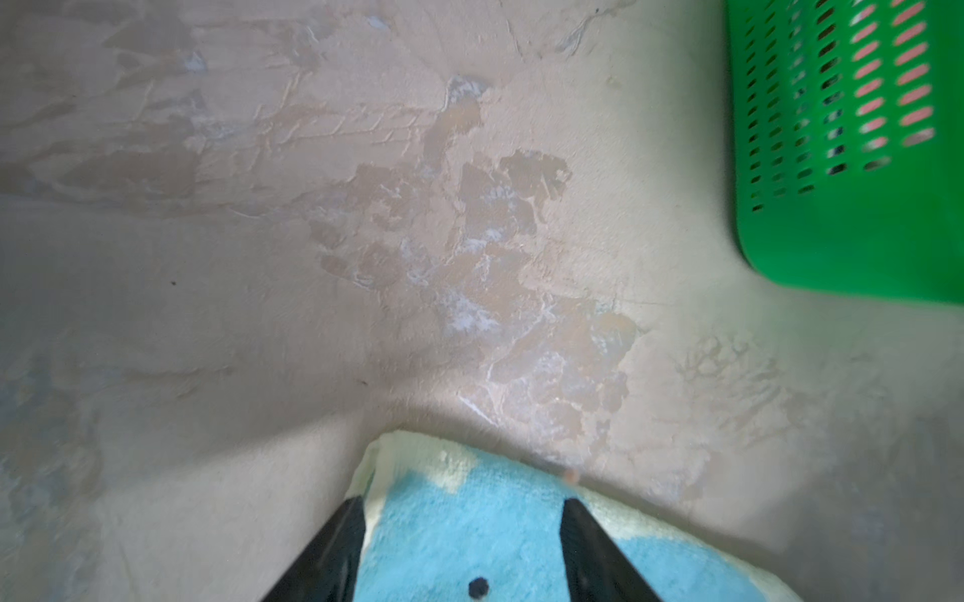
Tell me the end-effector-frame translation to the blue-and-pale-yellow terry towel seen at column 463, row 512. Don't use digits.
one millimetre right / forty-four millimetres down / twenty millimetres forward
